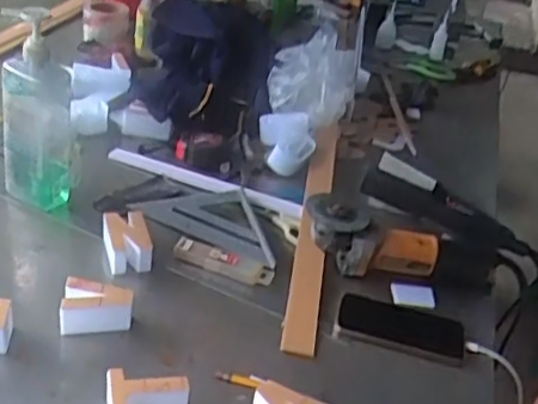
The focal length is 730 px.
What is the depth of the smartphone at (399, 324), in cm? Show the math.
Edges: (337, 313), (464, 345)
Real span parallel to the image plane ≈ 16.8 cm
Span in the image = sqrt((464 - 337)^2 + (345 - 313)^2) = 131 px
Depth = focal length * real span / span in the image = 730 * 16.8 / 131 = 93.6 cm
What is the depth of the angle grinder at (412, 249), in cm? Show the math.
Edges: (304, 209), (491, 283)
Real span parallel to the image plane ≈ 28.0 cm
Span in the image = sqrt((491 - 304)^2 + (283 - 209)^2) = 201 px
Depth = focal length * real span / span in the image = 730 * 28.0 / 201 = 101.7 cm
